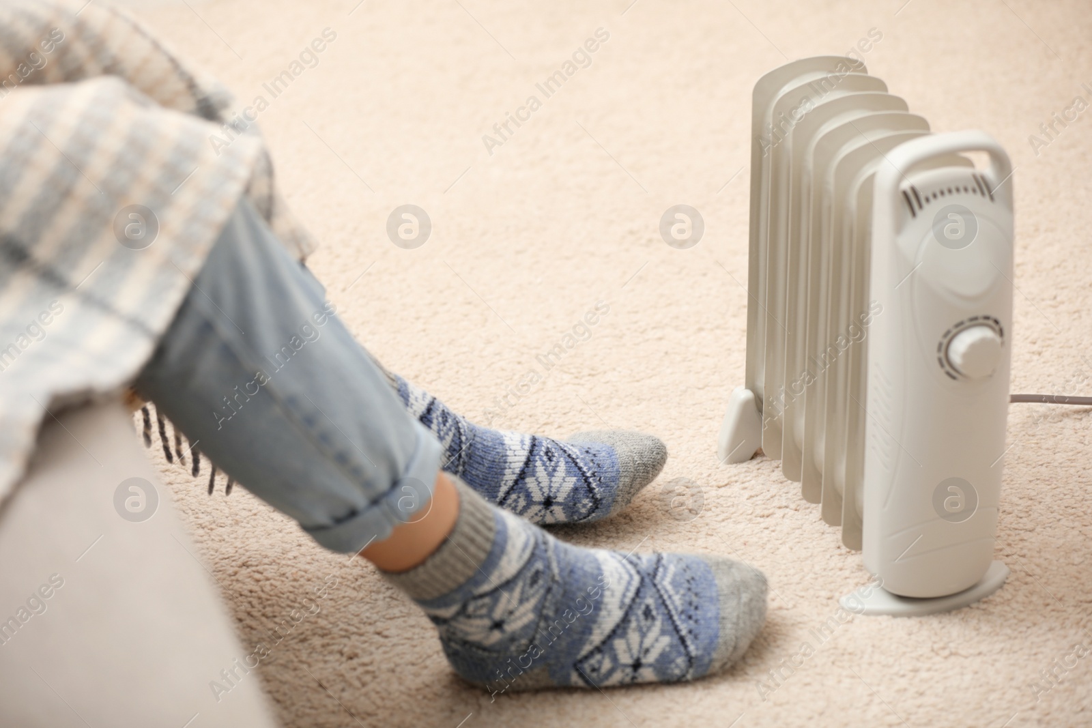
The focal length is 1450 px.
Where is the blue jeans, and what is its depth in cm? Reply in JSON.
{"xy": [289, 395], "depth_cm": 87.3}
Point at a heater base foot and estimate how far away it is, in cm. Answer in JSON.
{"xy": [927, 605], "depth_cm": 114.9}
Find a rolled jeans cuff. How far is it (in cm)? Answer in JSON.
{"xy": [388, 502], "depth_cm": 91.4}
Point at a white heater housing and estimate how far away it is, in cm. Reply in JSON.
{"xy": [879, 327], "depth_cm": 105.5}
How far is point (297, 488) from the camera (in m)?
0.894
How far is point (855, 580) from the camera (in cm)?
119.7
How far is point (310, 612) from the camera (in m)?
1.210
